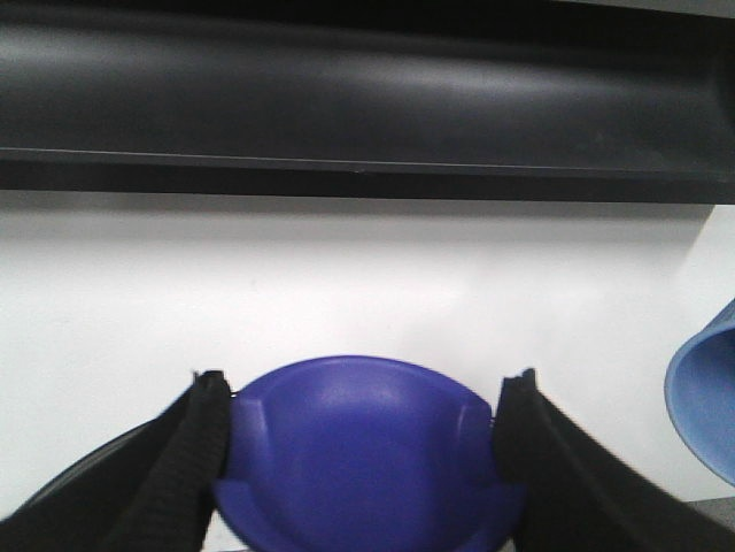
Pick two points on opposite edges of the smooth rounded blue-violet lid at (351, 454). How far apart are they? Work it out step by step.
Physical size: about 5.1 cm
Edges: (230, 454), (490, 454)
Size in the image = 490 - 230 = 260 px
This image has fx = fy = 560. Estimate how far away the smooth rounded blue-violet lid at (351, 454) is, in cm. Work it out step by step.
Distance = focal length * physical size / size in the image = 560 * 5.1 / 260 = 11.0 cm
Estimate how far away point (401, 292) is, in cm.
43.4
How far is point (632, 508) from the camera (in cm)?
7.2
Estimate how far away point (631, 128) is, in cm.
38.8
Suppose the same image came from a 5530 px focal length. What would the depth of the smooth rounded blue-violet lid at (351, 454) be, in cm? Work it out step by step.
Distance = focal length * physical size / size in the image = 5530 * 5.1 / 260 = 108.5 cm
